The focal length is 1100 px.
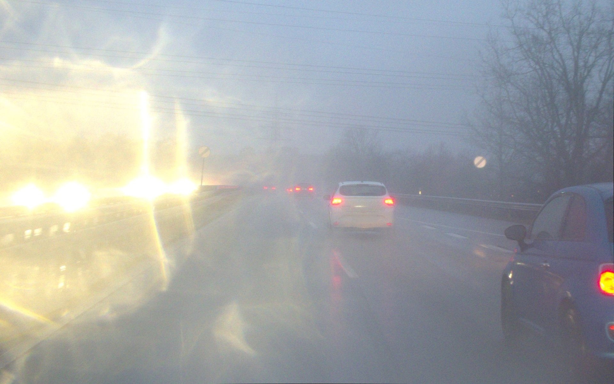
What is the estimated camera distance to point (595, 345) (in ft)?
21.8

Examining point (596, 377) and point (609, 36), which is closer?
point (596, 377)

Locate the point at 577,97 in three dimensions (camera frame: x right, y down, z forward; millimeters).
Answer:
(6693, -2201, 26885)

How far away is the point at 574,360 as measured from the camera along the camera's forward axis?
6.94m

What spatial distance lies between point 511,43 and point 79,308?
143 feet

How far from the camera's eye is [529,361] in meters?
6.84

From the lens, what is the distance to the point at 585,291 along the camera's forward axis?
672cm

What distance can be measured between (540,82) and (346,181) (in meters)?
28.5

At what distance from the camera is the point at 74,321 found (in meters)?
11.6

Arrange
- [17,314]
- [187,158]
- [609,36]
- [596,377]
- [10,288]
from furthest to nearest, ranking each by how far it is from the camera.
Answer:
[187,158], [609,36], [10,288], [17,314], [596,377]

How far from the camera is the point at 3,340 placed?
10.1 meters

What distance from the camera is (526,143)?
53.7m

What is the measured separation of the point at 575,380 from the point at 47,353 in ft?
15.8

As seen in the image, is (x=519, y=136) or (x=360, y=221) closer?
(x=360, y=221)

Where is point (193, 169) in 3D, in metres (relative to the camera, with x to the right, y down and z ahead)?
(-5.43, -0.89, 53.42)

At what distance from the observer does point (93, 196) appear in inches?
1530

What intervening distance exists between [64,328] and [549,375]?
5782mm

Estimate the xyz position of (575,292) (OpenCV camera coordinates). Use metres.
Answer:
(1.72, 0.66, 6.96)

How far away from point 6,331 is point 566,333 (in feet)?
19.5

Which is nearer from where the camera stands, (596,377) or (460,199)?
(596,377)

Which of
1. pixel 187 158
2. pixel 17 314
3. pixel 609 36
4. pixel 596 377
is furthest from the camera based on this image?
pixel 187 158

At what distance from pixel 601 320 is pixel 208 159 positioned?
4698 centimetres

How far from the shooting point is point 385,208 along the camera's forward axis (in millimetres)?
27179
